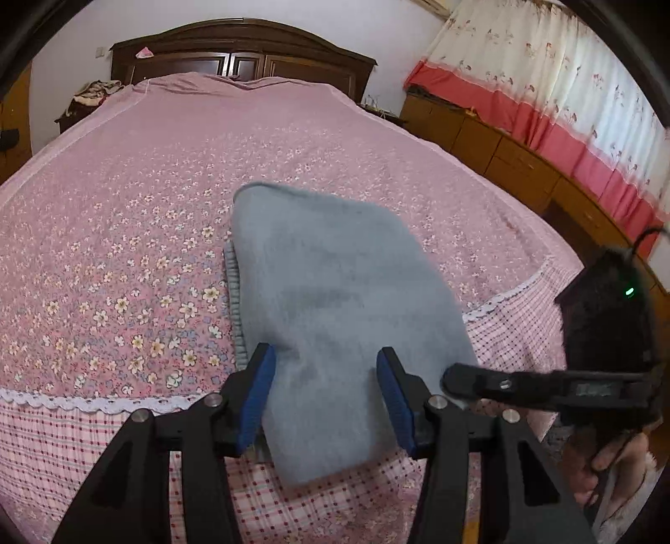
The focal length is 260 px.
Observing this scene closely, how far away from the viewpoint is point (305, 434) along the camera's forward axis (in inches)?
3.60

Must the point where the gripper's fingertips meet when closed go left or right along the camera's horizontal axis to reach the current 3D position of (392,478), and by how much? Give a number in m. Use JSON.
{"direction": "right", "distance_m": 0.034}

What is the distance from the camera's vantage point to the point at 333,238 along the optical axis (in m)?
0.167

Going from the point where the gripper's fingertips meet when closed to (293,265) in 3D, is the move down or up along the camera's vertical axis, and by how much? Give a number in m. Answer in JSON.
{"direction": "up", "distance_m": 0.046}

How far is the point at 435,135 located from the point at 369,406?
2.588 metres

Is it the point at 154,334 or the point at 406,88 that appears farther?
the point at 406,88

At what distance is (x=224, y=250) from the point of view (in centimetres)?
16.9

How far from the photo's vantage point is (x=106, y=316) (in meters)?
0.112

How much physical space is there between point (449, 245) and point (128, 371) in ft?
1.007

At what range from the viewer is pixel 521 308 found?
0.222 m

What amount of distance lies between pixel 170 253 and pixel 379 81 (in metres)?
2.804

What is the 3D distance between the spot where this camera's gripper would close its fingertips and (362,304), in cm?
3.4

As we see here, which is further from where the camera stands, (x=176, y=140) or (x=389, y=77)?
(x=389, y=77)

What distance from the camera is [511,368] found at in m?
0.162

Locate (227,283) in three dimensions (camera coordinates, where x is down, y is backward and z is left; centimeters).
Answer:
(-0.1, -15.4, 6.2)

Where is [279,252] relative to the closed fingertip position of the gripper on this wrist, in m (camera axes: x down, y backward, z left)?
(-0.054, -0.015, 0.026)

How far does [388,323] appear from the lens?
5.44 inches

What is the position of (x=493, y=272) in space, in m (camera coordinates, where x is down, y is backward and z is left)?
(-0.016, -0.253, -0.195)

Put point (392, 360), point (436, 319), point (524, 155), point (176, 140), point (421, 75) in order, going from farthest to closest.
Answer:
point (421, 75) > point (524, 155) > point (176, 140) > point (436, 319) > point (392, 360)

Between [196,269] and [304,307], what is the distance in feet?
0.269

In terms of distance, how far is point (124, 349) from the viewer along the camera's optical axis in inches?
4.12

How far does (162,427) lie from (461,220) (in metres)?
0.390

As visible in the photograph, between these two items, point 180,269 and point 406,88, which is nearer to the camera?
point 180,269

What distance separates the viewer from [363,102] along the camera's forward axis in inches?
80.94

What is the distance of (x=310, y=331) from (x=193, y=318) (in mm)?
68

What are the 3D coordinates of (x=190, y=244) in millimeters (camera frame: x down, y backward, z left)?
(-30, -170, 99)

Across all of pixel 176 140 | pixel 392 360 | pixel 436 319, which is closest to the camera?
pixel 392 360
